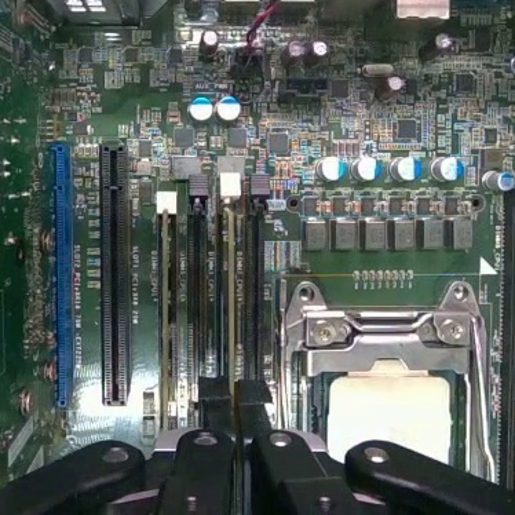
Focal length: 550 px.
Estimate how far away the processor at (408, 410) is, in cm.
19.5
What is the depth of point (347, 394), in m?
0.190
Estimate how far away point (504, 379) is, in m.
0.197
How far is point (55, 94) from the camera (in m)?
0.192
